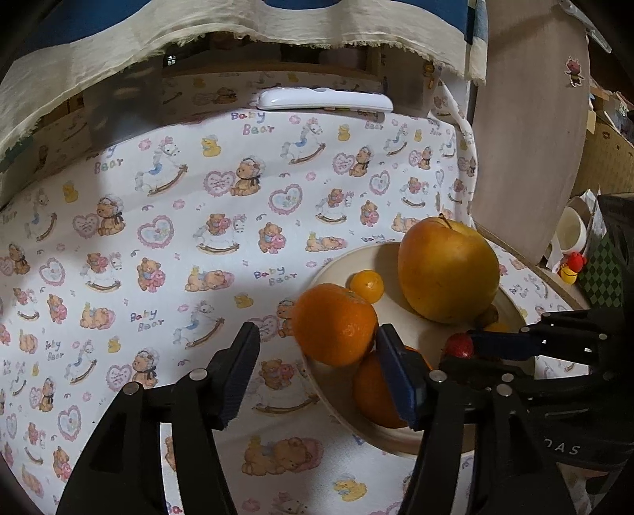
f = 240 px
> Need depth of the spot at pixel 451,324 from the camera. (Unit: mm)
174
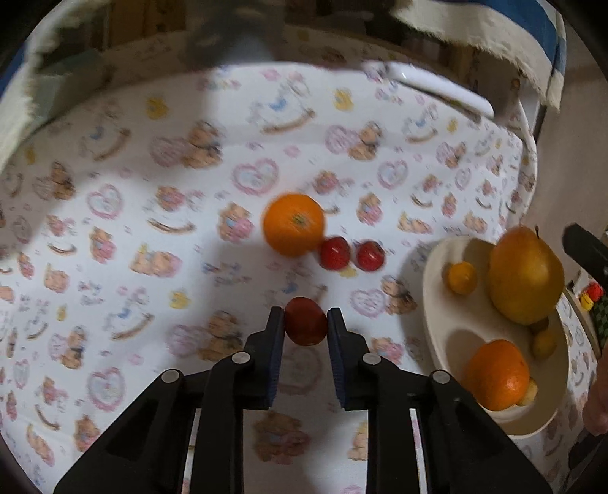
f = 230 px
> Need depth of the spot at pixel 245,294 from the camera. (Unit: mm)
164
